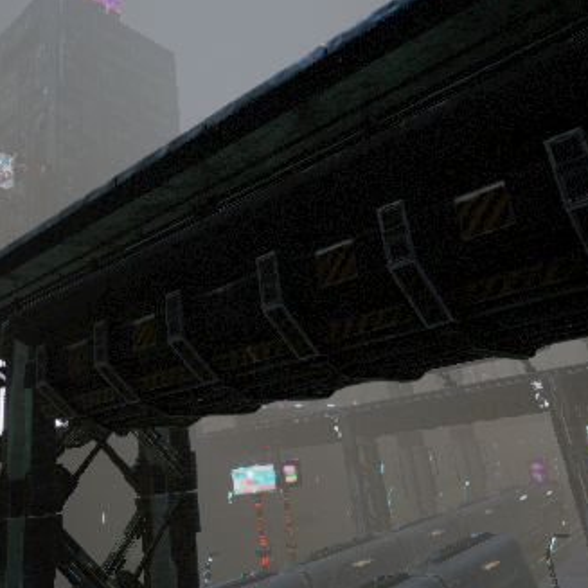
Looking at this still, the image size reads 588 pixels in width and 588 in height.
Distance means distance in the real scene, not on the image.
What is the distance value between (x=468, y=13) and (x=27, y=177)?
5935cm

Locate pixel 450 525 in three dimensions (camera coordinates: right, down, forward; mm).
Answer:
(10008, 14733, 39231)

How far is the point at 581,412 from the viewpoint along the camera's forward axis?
33745 mm

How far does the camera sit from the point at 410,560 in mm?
35361

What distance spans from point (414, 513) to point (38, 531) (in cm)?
4292

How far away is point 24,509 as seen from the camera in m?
8.23

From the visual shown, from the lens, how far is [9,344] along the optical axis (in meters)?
9.24

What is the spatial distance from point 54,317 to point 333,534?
54.0m

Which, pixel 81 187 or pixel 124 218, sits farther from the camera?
pixel 81 187

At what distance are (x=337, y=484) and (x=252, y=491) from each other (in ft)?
94.0

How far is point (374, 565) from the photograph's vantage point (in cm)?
3311

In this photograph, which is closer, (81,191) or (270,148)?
(270,148)

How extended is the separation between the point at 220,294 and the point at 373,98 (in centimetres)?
245

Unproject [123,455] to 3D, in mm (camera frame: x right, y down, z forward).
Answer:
(-11878, 10926, 40363)

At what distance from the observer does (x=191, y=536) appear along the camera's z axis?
391 inches

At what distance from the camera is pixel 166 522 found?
381 inches

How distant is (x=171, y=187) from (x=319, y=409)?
5696cm

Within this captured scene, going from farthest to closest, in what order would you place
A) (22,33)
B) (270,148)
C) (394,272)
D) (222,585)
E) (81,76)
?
(22,33) → (81,76) → (222,585) → (270,148) → (394,272)

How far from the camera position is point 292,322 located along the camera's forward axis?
17.4 ft

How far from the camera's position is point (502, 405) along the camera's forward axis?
33.4 meters

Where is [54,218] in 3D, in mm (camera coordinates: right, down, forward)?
(-2586, -839, 6040)

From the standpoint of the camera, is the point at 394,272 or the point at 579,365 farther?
the point at 579,365

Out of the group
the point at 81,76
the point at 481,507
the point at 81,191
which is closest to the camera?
the point at 481,507
